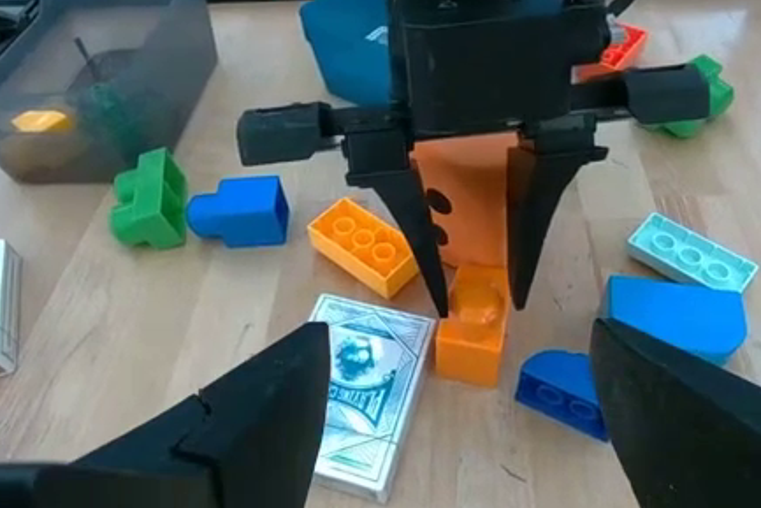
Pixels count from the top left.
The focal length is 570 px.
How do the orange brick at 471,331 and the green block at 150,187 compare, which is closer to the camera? The orange brick is closer.
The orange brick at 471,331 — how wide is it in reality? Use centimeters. Just about 3.0 centimeters.
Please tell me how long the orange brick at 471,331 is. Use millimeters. Looks like 61 millimeters.
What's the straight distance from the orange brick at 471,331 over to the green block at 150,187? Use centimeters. I get 22.4 centimeters.
